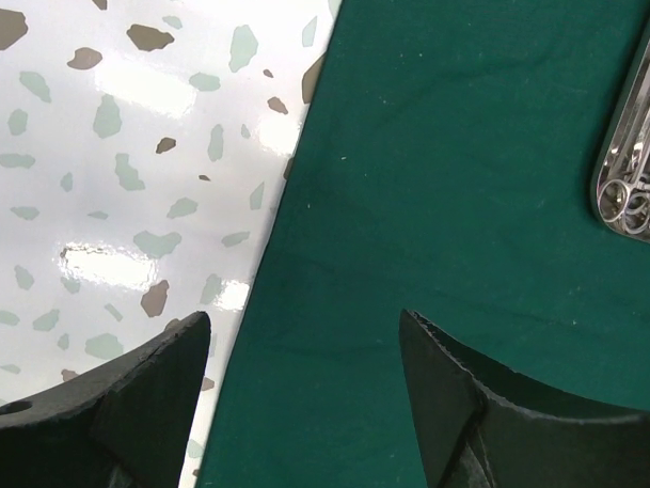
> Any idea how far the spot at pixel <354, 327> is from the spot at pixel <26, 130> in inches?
~7.5 in
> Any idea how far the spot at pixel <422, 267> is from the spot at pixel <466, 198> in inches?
~1.9 in
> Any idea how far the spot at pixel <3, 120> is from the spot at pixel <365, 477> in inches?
~11.2 in
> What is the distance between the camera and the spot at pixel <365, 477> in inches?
~10.8 in
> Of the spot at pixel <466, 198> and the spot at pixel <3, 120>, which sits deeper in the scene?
the spot at pixel <466, 198>
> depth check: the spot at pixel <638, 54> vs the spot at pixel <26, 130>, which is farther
the spot at pixel <638, 54>
